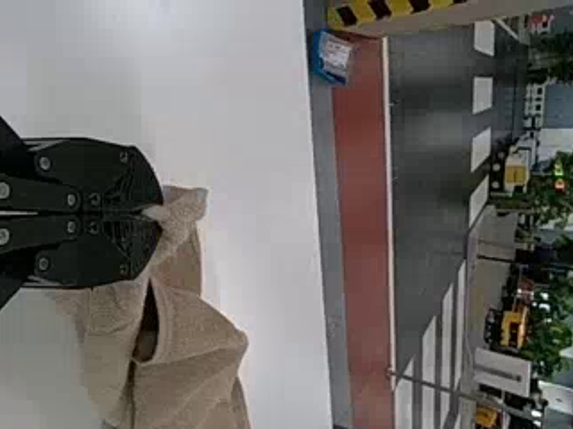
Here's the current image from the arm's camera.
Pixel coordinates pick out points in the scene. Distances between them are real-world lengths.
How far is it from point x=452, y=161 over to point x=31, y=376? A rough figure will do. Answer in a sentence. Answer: I get 5.3m.
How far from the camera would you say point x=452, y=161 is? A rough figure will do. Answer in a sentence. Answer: The depth is 5.0m.
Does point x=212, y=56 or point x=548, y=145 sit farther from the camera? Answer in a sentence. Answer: It's point x=548, y=145.
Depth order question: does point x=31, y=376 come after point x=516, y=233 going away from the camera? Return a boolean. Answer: False
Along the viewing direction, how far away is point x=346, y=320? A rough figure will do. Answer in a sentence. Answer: That's 2.7m.
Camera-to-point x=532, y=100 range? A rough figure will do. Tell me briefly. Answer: Looks like 13.0m.
